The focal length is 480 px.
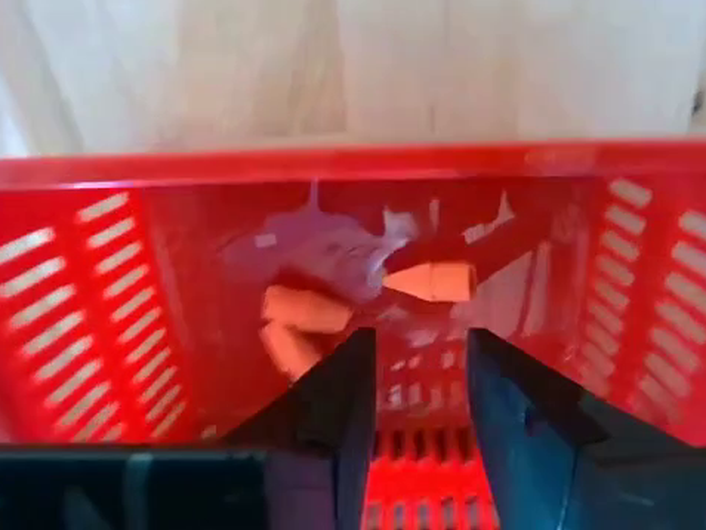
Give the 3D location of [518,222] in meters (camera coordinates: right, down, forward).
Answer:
(0.048, -0.012, 0.134)

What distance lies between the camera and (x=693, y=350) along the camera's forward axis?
0.101 meters

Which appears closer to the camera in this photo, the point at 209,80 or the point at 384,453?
the point at 209,80

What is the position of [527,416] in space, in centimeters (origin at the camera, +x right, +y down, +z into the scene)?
(2.6, 2.2, 6.8)

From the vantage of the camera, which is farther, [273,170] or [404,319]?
[404,319]

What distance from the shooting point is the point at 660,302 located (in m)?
0.108

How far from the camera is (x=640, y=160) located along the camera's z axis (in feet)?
0.256

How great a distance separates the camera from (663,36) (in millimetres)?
119

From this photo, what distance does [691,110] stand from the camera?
12.6cm

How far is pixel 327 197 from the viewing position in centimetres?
13.6

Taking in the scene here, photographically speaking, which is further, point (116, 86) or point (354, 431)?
point (116, 86)

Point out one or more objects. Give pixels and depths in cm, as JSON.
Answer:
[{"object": "slotted red plastic bin", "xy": [42, 265], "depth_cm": 11.2}]

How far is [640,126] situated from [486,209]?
4.8cm

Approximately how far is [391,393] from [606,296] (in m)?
0.077

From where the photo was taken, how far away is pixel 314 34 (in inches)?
4.96

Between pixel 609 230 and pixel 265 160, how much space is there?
0.091m

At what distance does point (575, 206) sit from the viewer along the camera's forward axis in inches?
5.12

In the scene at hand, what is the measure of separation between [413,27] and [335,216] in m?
0.054
